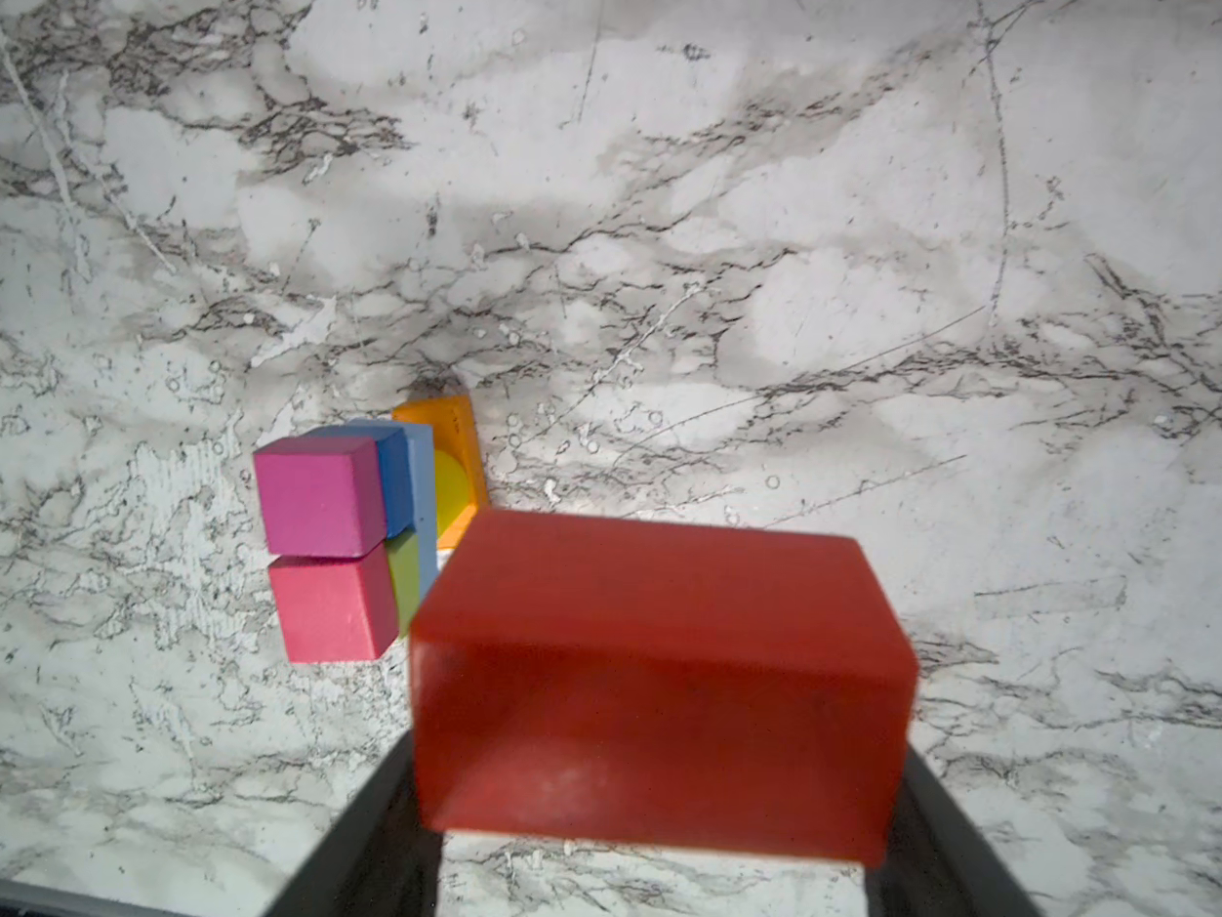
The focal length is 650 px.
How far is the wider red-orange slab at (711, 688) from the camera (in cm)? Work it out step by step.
Physical span ~ 5.8 cm
Edge pixels: (411, 664), (911, 705)
Span in pixels = sqrt((911 - 411)**2 + (705 - 664)**2) = 502 px
Depth = focal length * physical span / span in pixels = 650 * 5.8 / 502 = 7.5 cm
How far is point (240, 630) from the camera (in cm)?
30.8
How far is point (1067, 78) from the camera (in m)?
0.223
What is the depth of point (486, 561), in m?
0.086
